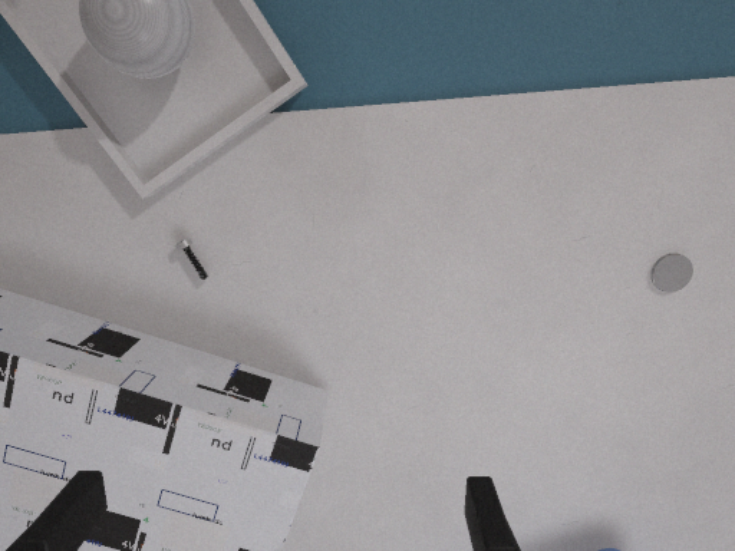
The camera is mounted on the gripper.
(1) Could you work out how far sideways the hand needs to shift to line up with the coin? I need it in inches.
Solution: 6.5 in to the right
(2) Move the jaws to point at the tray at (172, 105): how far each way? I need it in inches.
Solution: 2.4 in to the left; 4.4 in up
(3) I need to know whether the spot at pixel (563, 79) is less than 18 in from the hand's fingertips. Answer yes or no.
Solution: yes
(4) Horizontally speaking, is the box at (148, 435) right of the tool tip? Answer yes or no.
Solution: no
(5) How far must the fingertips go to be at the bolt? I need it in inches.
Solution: about 5.0 in
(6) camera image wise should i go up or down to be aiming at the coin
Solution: up
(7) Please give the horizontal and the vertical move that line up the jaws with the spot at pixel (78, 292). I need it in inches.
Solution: 4.6 in to the left; 1.0 in up
